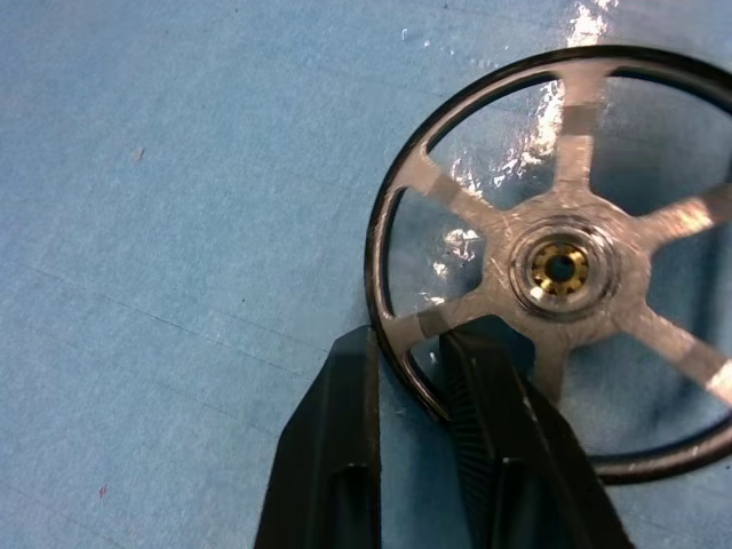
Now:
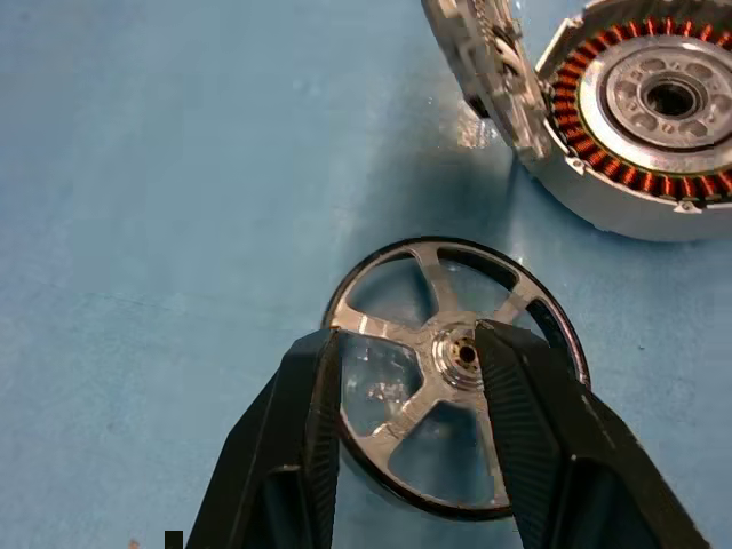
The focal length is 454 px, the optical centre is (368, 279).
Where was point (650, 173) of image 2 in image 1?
out of view
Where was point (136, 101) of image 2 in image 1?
[195, 56]
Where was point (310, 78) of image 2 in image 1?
[425, 45]
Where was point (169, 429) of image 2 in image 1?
[185, 522]
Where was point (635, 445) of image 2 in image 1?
on the gripper
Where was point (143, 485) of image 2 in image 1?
out of view
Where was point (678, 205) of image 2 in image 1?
out of view
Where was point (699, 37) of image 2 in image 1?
out of view
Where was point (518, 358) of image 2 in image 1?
on the gripper
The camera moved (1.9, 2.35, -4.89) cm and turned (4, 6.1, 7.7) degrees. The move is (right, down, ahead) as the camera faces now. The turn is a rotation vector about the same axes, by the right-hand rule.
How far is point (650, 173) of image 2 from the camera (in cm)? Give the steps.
In image 1: out of view, so can't triangulate
Depth by eye: about 14.2 cm
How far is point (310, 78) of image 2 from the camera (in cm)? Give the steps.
In image 1: (425, 45)
Lens distortion: small
Corrected for the turn = (425, 45) rotated by (-4, -6.1, -7.7) degrees = (347, 82)
Disparity in x = 347 - 310 = 37 px
Pixels from centre = 347 - 368 = -21 px
Depth = (focal length * move right - pixels from centre * move ahead) / disparity = (454 * 1.9 - (-21) * (-4.89)) / 37 = (862.6 - 102.69) / 37 = 759.91 / 37 = 20.5 cm
